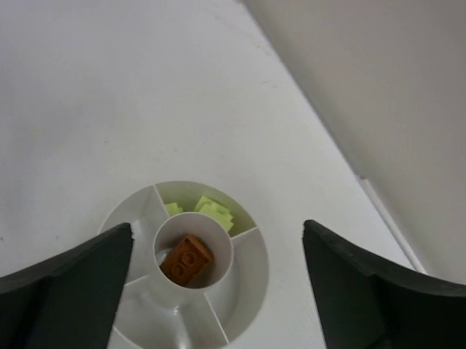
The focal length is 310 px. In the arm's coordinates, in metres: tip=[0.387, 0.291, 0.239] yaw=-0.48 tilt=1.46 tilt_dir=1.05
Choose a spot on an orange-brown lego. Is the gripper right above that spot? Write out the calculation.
Orange-brown lego: pixel (191, 257)
Where the gripper would land: (172, 289)
Offset right in the image ≈ 0.016 m
Offset up in the image ≈ 0.032 m
Image right, in the arm's axes = (cos(yaw), sin(yaw)) = (cos(-0.48), sin(-0.48)) = (0.887, -0.462)
Image up, in the arm's axes = (-sin(yaw), cos(yaw)) = (0.462, 0.887)
Move = offset right · image right + offset up · image up = 0.016 · (0.887, -0.462) + 0.032 · (0.462, 0.887) = (0.029, 0.021) m
New position = tip + move = (0.387, 0.291) + (0.029, 0.021) = (0.416, 0.312) m
Length of the move = √(0.029² + 0.021²) = 0.036 m
Lined up (within 0.02 m)? 0.036 ≥ 0.02, so no
